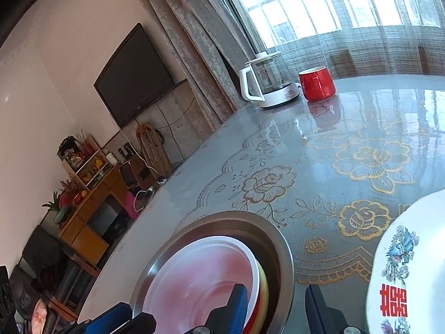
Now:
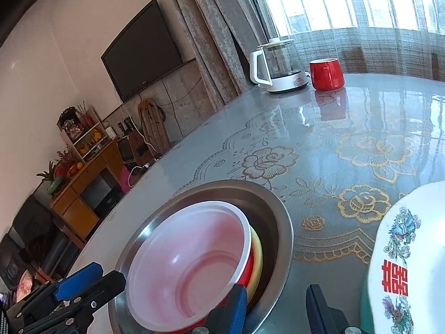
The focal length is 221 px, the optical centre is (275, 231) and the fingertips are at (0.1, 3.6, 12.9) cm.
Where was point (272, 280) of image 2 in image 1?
[278, 308]
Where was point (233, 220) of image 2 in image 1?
[236, 252]
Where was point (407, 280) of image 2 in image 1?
[406, 301]
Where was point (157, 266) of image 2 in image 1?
[169, 301]
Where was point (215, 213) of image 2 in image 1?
[219, 247]
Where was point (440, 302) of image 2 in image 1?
[442, 317]
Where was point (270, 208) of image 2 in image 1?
[269, 238]
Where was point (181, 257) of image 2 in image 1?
[192, 291]
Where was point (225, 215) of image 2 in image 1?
[228, 248]
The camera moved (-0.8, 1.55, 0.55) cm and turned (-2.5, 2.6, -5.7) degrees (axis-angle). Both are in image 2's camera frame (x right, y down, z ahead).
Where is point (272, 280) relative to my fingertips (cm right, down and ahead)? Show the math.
Same point in image 1: (278, 308)
Lens distortion: too large to triangulate
Estimated depth ≈ 12.8 cm
Right of the camera = (x - centre x) × depth / focal length = (272 - 275) × 12.8 / 221 = -0.2 cm
Down from the camera = (y - centre y) × depth / focal length = (280 - 231) × 12.8 / 221 = 2.8 cm
From the fingertips = (right, down, depth) - fingertips = (-0.2, 2.8, 12.8) - (0.1, 3.6, 12.9) = (-0.3, -0.8, -0.1) cm
Would the fingertips close on that exact spot? yes
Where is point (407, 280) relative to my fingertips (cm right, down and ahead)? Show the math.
Same point in image 1: (406, 301)
Lens distortion: too large to triangulate
Estimated depth ≈ 11.2 cm
Right of the camera ≈ 7.8 cm
Down from the camera ≈ 2.9 cm
From the fingertips = (right, down, depth) - fingertips = (7.8, 2.9, 11.2) - (0.1, 3.6, 12.9) = (7.7, -0.7, -1.7) cm
Would the fingertips close on that exact spot? no
